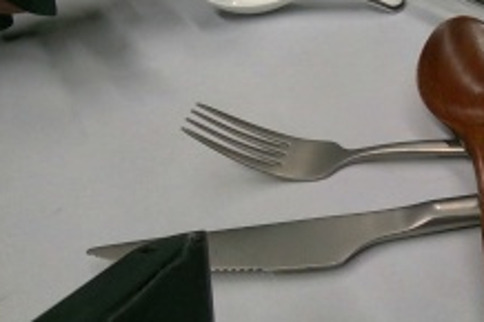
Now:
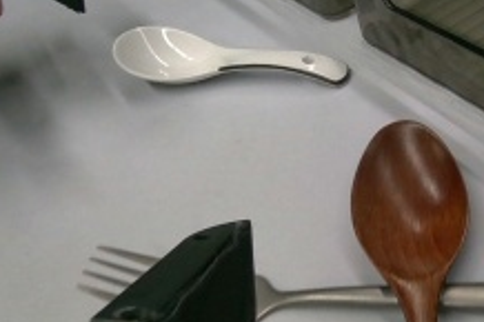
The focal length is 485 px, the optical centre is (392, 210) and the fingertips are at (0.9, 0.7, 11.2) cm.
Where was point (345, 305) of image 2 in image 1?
[410, 157]
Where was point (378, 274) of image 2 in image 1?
[441, 130]
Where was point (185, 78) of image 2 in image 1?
[255, 6]
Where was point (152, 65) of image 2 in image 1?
out of view
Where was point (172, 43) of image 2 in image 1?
out of view
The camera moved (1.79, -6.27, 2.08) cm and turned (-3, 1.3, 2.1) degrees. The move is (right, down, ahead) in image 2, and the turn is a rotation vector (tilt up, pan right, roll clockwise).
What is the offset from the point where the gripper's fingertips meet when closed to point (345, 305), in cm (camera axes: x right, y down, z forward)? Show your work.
Match in image 1: (410, 157)
Lens distortion: small
Without the rotation = (410, 157) rotated by (3, -1.3, -2.1) degrees = (397, 131)
Disparity in y = 131 - 305 = -174 px
Pixels from centre = 131 - 210 = -79 px
Depth = (focal length * move down - pixels from centre * move ahead) / disparity = (485 * (-6.27) - (-79) * 2.08) / (-174) = (-3040.95 - (-164.32)) / (-174) = -2876.63 / (-174) = 16.5 cm
Right of the camera = (x - centre x) * depth / focal length = (345 - 392) * 16.5 / 485 = -1.6 cm
Down from the camera = (y - centre y) * depth / focal length = (305 - 210) * 16.5 / 485 = 3.2 cm
Offset = (right, down, depth) - fingertips = (-1.6, 3.2, 16.5) - (0.9, 0.7, 11.2) = (-2.5, 2.5, 5.3) cm
Between the fingers? no
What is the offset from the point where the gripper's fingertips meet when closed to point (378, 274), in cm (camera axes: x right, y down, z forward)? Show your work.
Match in image 1: (441, 130)
Lens distortion: small
Without the rotation = (441, 130) rotated by (3, -1.3, -2.1) degrees = (427, 102)
Disparity in y = 102 - 274 = -172 px
Pixels from centre = 102 - 210 = -108 px
Depth = (focal length * move down - pixels from centre * move ahead) / disparity = (485 * (-6.27) - (-108) * 2.08) / (-172) = (-3040.95 - (-224.64)) / (-172) = -2816.31 / (-172) = 16.4 cm
Right of the camera = (x - centre x) * depth / focal length = (378 - 392) * 16.4 / 485 = -0.5 cm
Down from the camera = (y - centre y) * depth / focal length = (274 - 210) * 16.4 / 485 = 2.2 cm
Offset = (right, down, depth) - fingertips = (-0.5, 2.2, 16.4) - (0.9, 0.7, 11.2) = (-1.4, 1.5, 5.2) cm
Between the fingers? no
